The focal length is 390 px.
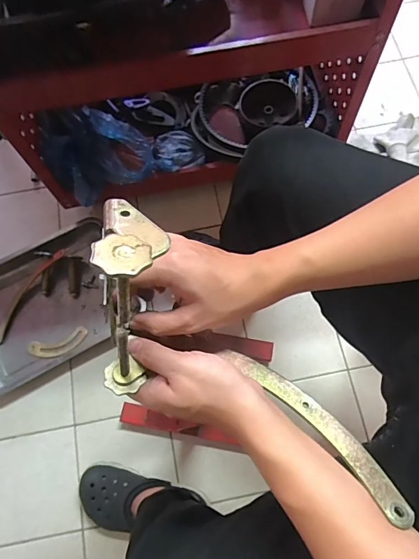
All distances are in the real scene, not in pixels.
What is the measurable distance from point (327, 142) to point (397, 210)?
0.458ft

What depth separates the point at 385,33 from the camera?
62.6cm

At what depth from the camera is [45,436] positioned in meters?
0.804

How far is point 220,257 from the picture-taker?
1.065ft

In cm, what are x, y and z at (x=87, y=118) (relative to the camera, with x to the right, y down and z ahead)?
(-24.8, -32.9, 81.9)

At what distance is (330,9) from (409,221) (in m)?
0.524

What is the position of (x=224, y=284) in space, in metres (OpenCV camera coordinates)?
(0.012, 0.004, 0.310)

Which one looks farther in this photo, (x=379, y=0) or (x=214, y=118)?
(x=214, y=118)

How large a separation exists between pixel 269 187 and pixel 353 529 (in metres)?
0.320

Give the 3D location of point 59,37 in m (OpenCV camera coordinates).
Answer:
(-0.236, -0.379, 0.635)

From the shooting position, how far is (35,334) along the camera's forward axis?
87.0 centimetres

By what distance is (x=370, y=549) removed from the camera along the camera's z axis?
23.3cm

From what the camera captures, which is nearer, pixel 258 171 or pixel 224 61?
pixel 258 171

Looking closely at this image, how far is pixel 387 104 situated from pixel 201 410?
1042 millimetres

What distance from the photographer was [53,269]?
2.998 ft

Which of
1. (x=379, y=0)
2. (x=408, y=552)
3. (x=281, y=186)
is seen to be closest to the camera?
(x=408, y=552)

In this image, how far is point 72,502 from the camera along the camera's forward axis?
0.768 meters

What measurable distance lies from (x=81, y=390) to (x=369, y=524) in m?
0.695

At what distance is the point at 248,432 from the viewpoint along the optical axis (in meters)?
0.277

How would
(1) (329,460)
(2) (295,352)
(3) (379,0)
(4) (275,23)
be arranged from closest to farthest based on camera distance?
(1) (329,460), (3) (379,0), (4) (275,23), (2) (295,352)

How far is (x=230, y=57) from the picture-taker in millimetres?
617

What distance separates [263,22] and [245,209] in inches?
17.62

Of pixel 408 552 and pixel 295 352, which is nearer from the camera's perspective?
pixel 408 552
